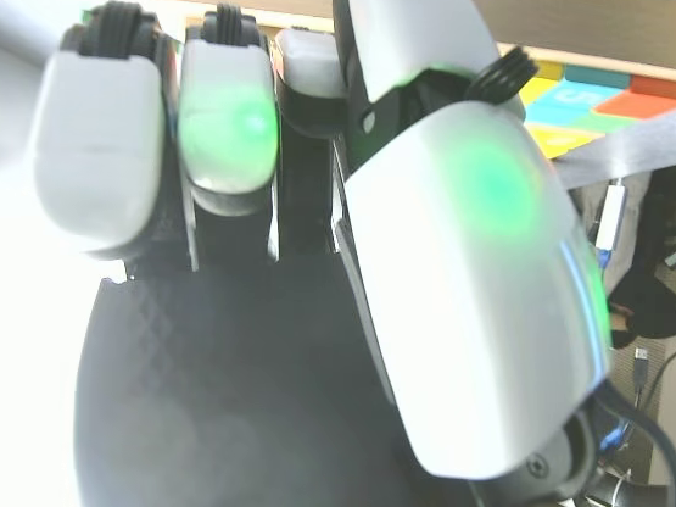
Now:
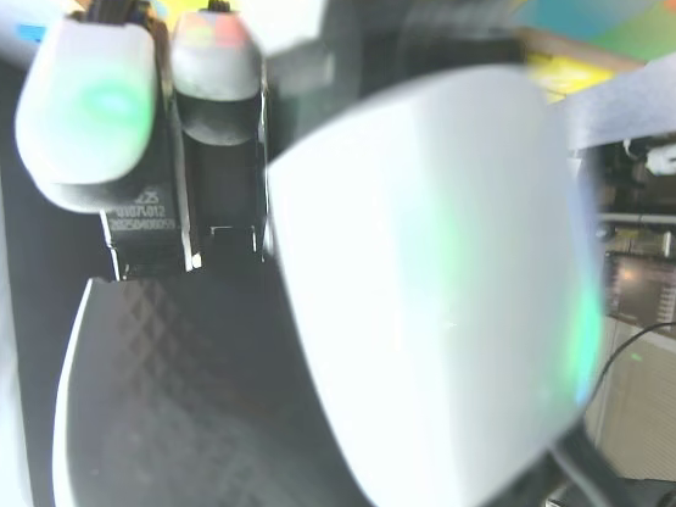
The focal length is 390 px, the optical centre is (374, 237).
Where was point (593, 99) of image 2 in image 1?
[613, 142]
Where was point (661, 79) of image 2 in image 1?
[659, 127]
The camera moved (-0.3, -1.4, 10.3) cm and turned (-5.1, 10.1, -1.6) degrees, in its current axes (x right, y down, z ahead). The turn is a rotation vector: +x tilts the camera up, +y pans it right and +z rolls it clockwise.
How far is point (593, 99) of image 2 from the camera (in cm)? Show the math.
Same point in image 1: (613, 142)
Lens distortion: small
With the camera's turn undone = (613, 142) rotated by (5.1, -10.1, 1.6) degrees = (534, 120)
Disparity in x = 534 - 593 = -59 px
Pixels from centre = 534 - 374 = 160 px
Depth = (focal length * move right - pixels from centre * move ahead) / disparity = (390 * (-0.3) - 160 * 10.3) / (-59) = (-117 - 1648) / (-59) = -1765 / (-59) = 29.9 cm
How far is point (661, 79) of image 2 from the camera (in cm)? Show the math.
Same point in image 1: (659, 127)
Lens distortion: too large to triangulate
Estimated depth: about 24.7 cm
